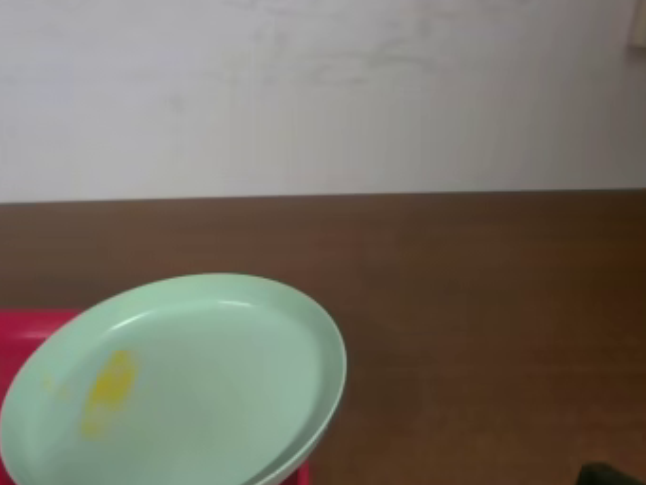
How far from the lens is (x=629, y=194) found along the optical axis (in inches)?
25.73

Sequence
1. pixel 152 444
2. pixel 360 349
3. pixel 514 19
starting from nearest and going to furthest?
pixel 152 444 < pixel 360 349 < pixel 514 19

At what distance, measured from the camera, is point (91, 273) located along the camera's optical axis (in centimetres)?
48.3

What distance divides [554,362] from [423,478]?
0.450ft

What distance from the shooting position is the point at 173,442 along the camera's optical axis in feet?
1.028

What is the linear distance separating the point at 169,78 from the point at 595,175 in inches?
17.40

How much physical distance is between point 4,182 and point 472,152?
475 millimetres

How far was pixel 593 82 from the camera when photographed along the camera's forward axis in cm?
61.5

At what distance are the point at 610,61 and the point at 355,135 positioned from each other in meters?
0.248

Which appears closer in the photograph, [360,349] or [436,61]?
[360,349]

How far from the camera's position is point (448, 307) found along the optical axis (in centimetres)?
45.2

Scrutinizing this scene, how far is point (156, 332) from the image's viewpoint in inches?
15.29

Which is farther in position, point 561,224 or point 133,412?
point 561,224

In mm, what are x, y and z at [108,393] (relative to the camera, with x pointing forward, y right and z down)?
(344, -124, 87)

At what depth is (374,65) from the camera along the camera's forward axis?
1.923 ft

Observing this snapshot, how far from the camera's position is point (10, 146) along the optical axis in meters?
0.586

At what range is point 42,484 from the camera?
282 millimetres

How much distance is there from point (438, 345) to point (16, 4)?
46.2 centimetres

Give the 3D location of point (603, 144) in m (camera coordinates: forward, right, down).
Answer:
(0.646, 0.281, -0.098)

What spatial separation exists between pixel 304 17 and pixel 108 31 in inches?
6.96

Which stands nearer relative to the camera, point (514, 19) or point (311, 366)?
point (311, 366)

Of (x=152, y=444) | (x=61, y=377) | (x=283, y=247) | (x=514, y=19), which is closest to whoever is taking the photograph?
(x=152, y=444)

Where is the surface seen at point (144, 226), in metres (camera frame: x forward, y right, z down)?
(0.565, -0.167, -0.015)
